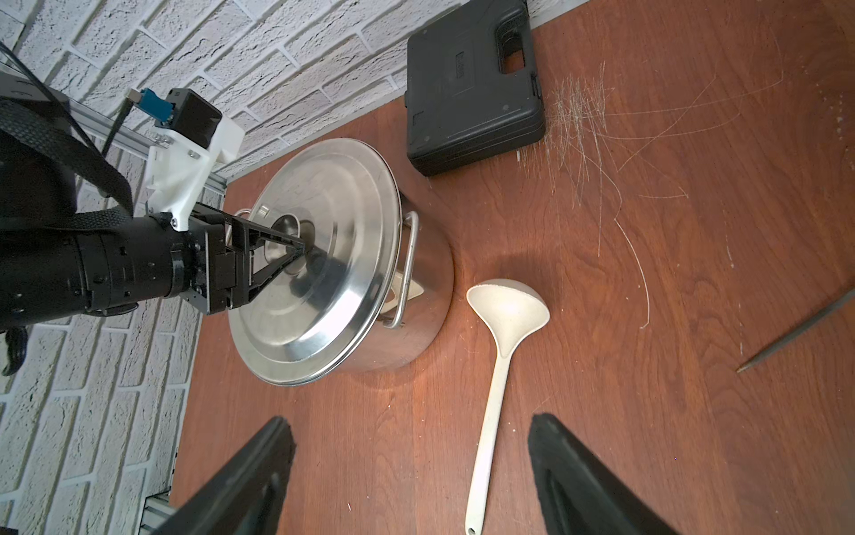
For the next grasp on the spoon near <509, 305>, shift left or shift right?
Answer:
Right, no doubt.
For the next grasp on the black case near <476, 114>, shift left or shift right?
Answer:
Right, no doubt.
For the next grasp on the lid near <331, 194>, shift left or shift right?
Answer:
Left, no doubt.
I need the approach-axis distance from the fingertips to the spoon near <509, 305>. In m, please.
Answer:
Still 0.217 m.
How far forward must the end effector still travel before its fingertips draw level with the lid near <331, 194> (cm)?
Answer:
26.3 cm from the fingertips.
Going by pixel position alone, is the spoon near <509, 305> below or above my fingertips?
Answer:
The spoon near <509, 305> appears above the fingertips in the picture.
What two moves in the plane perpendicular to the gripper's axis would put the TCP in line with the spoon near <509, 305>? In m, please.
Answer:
The gripper should go 0.104 m right and 0.100 m down.
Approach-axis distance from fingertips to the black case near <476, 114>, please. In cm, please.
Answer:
Something like 37.1 cm.
